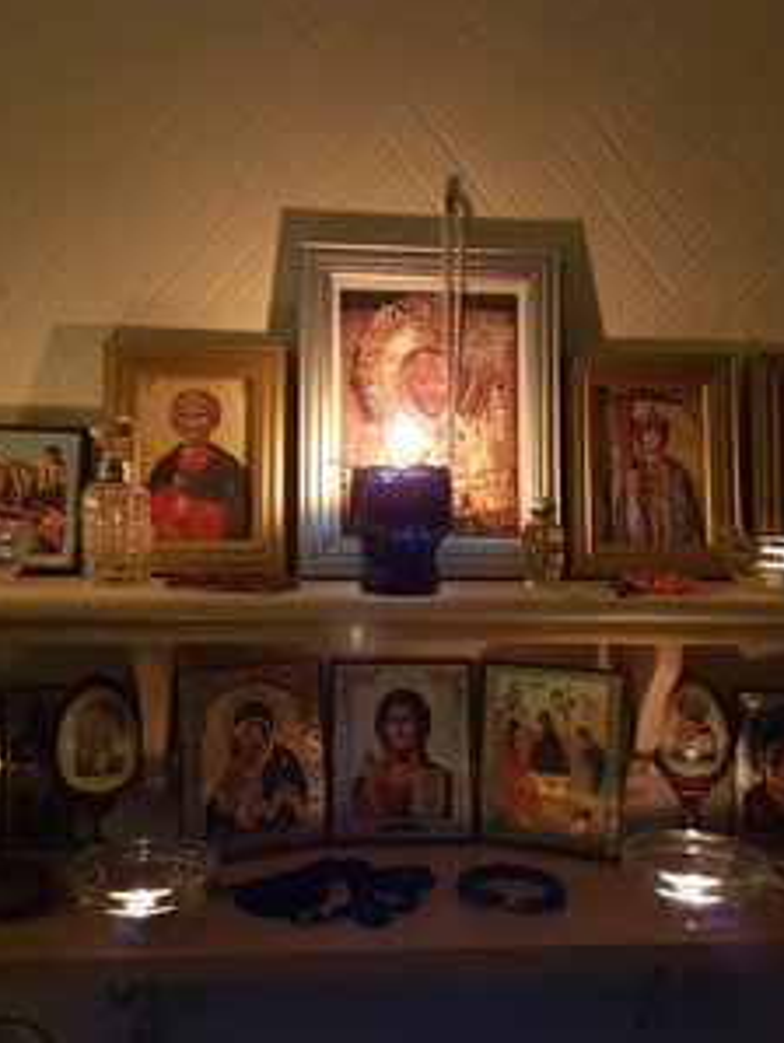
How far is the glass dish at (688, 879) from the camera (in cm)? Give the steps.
Opposite edges: (622, 871), (771, 871)
Real size ≈ 9.4 cm
Size in the image = 771 - 622 = 149 px
Focal length ≈ 1050 px
Distance from the camera = focal length * real size / size in the image = 1050 * 9.4 / 149 = 66.2 cm
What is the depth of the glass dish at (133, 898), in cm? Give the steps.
Opposite edges: (66, 881), (213, 881)
Real size ≈ 9.0 cm
Size in the image = 213 - 66 = 147 px
Distance from the camera = focal length * real size / size in the image = 1050 * 9.0 / 147 = 64.3 cm
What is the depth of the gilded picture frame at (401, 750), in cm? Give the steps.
Opposite edges: (401, 660), (401, 838)
Real size ≈ 13.7 cm
Size in the image = 838 - 660 = 178 px
Distance from the camera = focal length * real size / size in the image = 1050 * 13.7 / 178 = 80.8 cm
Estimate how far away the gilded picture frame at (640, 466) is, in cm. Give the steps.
Opposite edges: (647, 352), (647, 572)
Real size ≈ 16.3 cm
Size in the image = 572 - 352 = 220 px
Distance from the camera = focal length * real size / size in the image = 1050 * 16.3 / 220 = 77.8 cm
